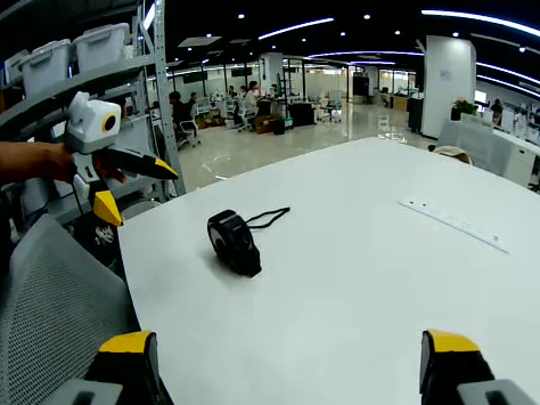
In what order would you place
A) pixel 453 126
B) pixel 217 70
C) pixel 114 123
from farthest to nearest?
pixel 217 70 > pixel 453 126 > pixel 114 123

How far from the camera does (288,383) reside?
0.20 meters

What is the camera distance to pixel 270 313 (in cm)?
29.0

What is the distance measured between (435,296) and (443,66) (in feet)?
17.94

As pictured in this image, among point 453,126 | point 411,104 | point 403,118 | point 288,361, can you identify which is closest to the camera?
point 288,361

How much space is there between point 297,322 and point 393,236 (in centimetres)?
25.2

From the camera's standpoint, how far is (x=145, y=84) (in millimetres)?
1271

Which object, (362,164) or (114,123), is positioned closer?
(114,123)

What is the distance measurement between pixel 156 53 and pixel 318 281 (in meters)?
1.06

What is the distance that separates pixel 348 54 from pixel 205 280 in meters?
6.82

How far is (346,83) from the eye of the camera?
5.47 metres

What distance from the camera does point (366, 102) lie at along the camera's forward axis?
17.805 feet

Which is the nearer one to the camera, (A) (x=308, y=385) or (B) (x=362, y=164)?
(A) (x=308, y=385)

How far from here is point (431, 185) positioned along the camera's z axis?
1.926 ft

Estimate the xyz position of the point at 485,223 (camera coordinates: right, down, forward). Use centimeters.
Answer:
(50.2, 3.6, 39.3)

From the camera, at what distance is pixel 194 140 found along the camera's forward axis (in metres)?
4.63

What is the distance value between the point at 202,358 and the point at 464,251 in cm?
46.4

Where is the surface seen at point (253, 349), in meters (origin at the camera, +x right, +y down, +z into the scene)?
(-0.023, 0.170, 0.243)

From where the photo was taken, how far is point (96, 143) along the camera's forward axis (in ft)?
0.86

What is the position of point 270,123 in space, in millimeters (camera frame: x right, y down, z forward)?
(-8, -1631, 4809)

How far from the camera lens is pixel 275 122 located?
188.33 inches

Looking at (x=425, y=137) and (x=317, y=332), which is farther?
(x=425, y=137)

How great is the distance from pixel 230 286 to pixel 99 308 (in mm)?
211
